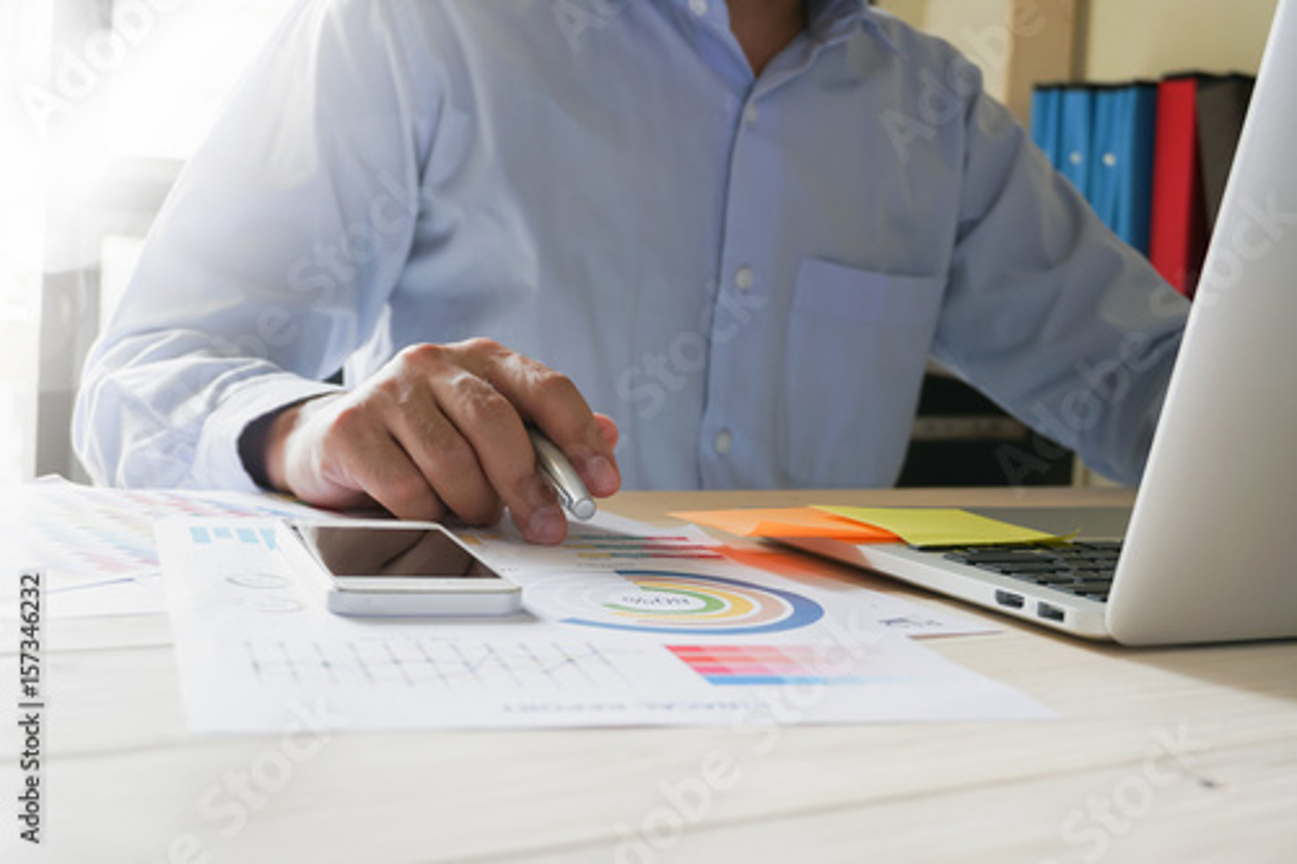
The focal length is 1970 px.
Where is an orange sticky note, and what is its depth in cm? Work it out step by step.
Pixel: (789, 525)
Endpoints: (673, 515), (898, 538)
Size in the image = √((898 - 673)² + (538 - 515)²) = 226 px
Actual size ≈ 8.4 cm
Depth = focal length · actual size / size in the image = 1970 · 8.4 / 226 = 73.2 cm
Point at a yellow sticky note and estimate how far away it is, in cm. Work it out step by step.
Pixel: (937, 525)
Endpoints: (818, 509), (1062, 538)
Size in the image = √((1062 - 818)² + (538 - 509)²) = 246 px
Actual size ≈ 9.1 cm
Depth = focal length · actual size / size in the image = 1970 · 9.1 / 246 = 72.9 cm
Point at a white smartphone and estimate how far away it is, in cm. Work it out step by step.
Pixel: (403, 569)
Endpoints: (291, 530), (520, 595)
Size in the image = √((520 - 291)² + (595 - 530)²) = 238 px
Actual size ≈ 7.1 cm
Depth = focal length · actual size / size in the image = 1970 · 7.1 / 238 = 58.8 cm
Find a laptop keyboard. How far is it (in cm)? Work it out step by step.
Pixel: (1049, 564)
Endpoints: (942, 553), (1114, 569)
Size in the image = √((1114 - 942)² + (569 - 553)²) = 173 px
Actual size ≈ 5.8 cm
Depth = focal length · actual size / size in the image = 1970 · 5.8 / 173 = 66.0 cm
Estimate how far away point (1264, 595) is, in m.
0.59
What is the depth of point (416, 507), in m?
0.72
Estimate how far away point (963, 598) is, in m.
0.63
